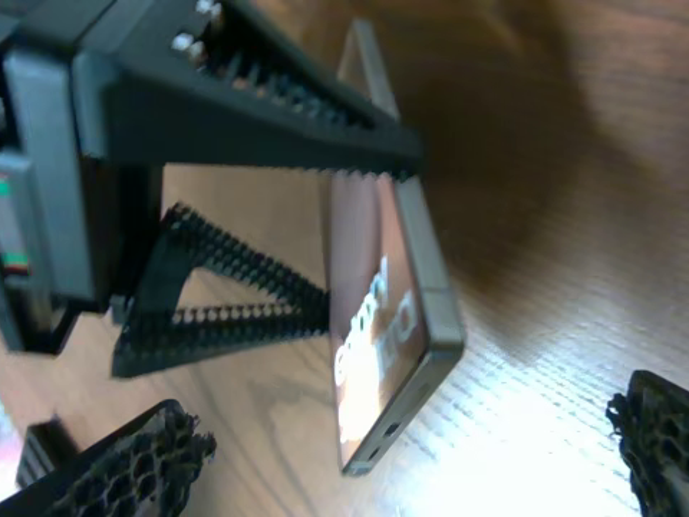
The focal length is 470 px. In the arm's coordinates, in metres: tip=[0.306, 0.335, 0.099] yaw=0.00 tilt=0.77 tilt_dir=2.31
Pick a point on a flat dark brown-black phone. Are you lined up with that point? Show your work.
Flat dark brown-black phone: pixel (388, 316)
Spot straight below the gripper: (427, 413)
Gap right in the picture ≈ -0.010 m
Gap up in the picture ≈ 0.022 m
Picture right, in the arm's axes = (cos(yaw), sin(yaw)) = (cos(0.00), sin(0.00)) = (1.000, 0.000)
Picture up, in the arm's axes = (-sin(yaw), cos(yaw)) = (0.000, 1.000)
Move = gap right · picture right + gap up · picture up = -0.010 · (1.000, 0.000) + 0.022 · (0.000, 1.000) = (-0.010, 0.022) m
New position = tip + move = (0.306, 0.335) + (-0.010, 0.022) = (0.296, 0.357) m
Length of the move = √((-0.010)² + 0.022²) = 0.024 m
Lined up (within 0.02 m)? 0.024 ≥ 0.02, so no
